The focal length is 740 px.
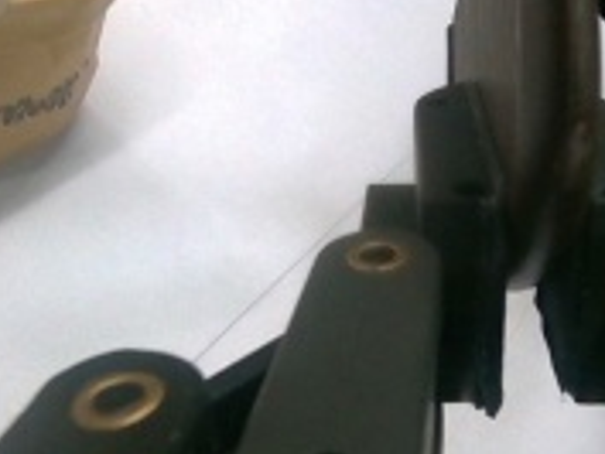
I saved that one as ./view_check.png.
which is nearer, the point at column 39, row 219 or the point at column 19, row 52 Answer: The point at column 19, row 52.
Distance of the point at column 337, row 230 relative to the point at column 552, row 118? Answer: 0.247 meters.
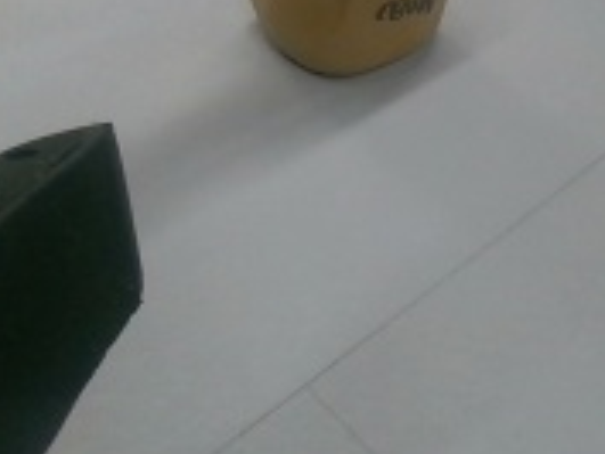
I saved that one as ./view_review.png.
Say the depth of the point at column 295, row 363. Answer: 0.231 meters.
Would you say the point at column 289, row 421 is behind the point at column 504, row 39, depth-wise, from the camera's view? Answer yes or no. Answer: No.
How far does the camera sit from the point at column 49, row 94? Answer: 0.306 meters.
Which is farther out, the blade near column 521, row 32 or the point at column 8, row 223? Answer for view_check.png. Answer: The point at column 8, row 223.
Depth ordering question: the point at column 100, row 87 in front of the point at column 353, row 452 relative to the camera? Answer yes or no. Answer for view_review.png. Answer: No.
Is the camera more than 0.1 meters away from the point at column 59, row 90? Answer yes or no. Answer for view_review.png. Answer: Yes.
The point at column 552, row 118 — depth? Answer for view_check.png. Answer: 0.075 meters.
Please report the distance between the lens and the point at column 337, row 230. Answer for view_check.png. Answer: 0.322 meters.
